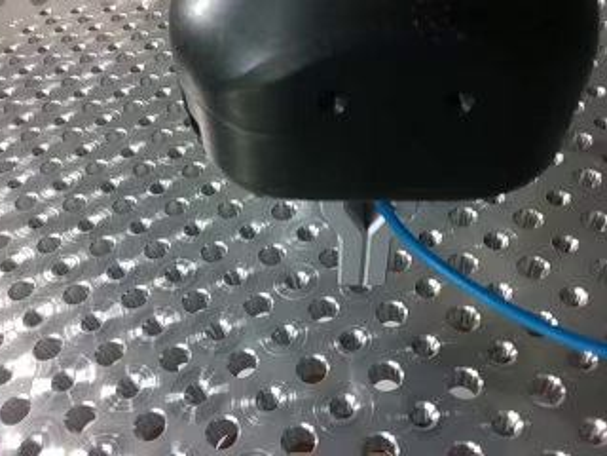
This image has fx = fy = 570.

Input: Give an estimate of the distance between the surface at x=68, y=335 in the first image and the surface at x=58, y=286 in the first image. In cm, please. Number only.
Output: 2.2
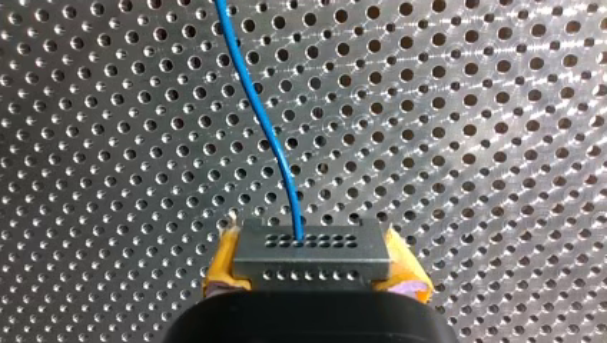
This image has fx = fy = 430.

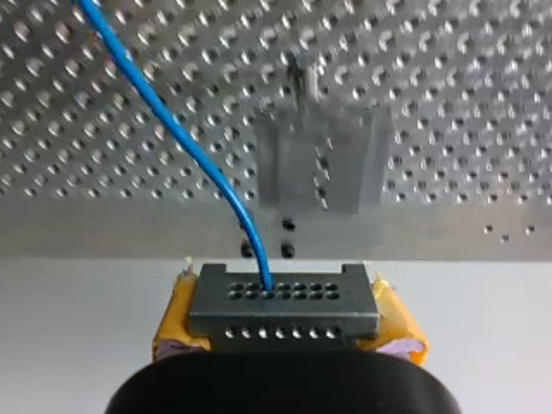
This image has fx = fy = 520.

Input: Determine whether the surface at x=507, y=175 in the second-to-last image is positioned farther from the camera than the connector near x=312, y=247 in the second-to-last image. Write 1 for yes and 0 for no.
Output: 1
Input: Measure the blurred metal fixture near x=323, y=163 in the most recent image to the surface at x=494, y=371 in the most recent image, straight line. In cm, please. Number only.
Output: 21.7
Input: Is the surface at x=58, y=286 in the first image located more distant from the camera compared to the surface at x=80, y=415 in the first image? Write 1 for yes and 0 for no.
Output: 1
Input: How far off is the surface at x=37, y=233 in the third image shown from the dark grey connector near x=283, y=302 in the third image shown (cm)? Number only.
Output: 29.9
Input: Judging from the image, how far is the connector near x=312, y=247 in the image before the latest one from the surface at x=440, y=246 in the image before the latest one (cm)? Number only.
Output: 22.2
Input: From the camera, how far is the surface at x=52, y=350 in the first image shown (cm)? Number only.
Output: 17.5
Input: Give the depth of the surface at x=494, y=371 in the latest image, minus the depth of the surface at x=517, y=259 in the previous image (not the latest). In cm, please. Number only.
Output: 7.9
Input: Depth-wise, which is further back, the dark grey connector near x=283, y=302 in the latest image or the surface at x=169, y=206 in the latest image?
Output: surface at x=169, y=206 in the latest image
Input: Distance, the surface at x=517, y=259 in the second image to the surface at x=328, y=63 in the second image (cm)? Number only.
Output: 19.6
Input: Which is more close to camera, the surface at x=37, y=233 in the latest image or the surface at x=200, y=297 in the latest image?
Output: surface at x=200, y=297 in the latest image
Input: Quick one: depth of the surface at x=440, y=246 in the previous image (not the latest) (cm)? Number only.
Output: 31.8
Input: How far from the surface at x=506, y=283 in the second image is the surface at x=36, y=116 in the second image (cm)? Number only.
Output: 36.7
